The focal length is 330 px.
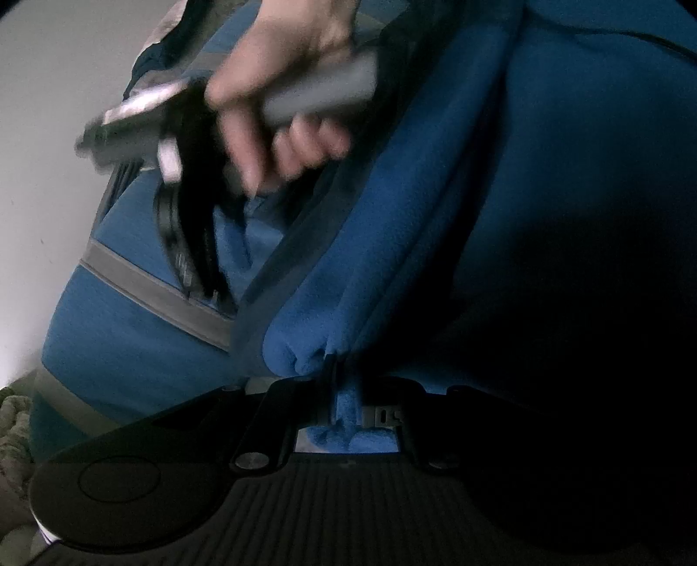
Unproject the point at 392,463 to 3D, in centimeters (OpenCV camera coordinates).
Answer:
(0.9, 3.6, 6.2)

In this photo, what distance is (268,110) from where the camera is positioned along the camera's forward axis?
17.0 cm

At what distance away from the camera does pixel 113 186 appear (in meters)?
0.475

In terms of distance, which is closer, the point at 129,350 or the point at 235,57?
the point at 235,57

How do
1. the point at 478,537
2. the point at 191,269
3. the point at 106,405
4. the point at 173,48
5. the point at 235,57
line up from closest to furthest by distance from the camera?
1. the point at 478,537
2. the point at 235,57
3. the point at 191,269
4. the point at 106,405
5. the point at 173,48

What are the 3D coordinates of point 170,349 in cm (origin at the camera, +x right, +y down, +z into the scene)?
(-23.2, 7.0, 37.6)

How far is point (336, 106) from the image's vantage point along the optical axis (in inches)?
6.65

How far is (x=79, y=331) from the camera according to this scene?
0.349 m

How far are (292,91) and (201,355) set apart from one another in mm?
341

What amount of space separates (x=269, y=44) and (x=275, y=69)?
1.7cm

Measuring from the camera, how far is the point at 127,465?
0.051m

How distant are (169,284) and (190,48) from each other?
1.747 feet

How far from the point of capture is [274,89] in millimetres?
162

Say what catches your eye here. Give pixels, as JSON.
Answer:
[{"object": "blue fleece garment", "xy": [501, 196]}]

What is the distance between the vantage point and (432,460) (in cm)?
6.1

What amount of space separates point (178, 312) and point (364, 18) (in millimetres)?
609

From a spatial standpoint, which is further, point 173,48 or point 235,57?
point 173,48

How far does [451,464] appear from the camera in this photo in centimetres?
5.8
